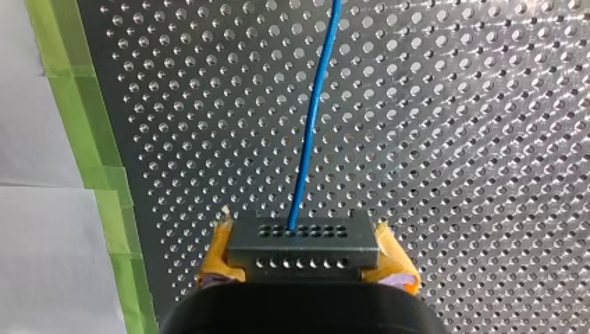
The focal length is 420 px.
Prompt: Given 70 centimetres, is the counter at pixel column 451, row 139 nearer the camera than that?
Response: yep

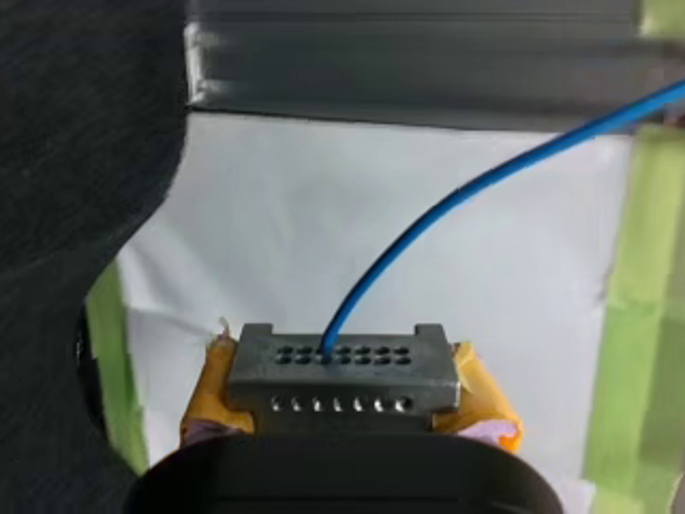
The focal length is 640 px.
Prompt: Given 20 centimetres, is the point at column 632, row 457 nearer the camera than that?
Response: nope

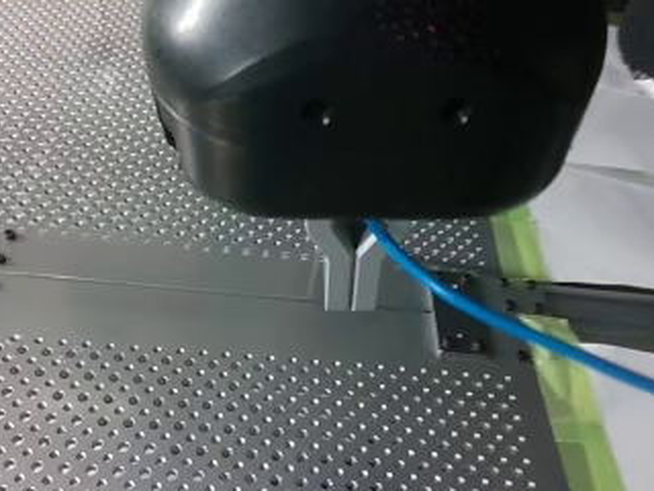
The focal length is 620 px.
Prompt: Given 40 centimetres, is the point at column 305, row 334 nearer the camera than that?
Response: nope

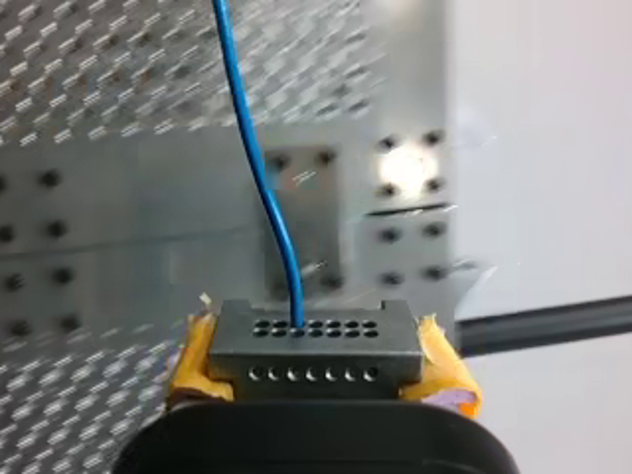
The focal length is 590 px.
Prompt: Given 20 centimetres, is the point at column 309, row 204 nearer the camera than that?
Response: nope

